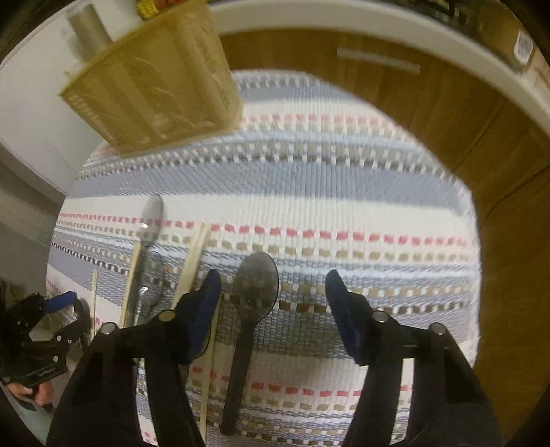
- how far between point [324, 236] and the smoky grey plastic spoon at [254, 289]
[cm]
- About 6.7cm, straight-line.
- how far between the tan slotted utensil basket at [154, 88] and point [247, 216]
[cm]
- About 14.7cm, straight-line.
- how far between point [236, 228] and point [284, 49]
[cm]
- About 30.0cm, straight-line.
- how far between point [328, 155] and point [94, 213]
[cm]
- About 30.0cm, straight-line.
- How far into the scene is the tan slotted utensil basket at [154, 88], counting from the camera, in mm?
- 139mm.
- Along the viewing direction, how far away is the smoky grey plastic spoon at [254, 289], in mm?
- Roughly 156mm.
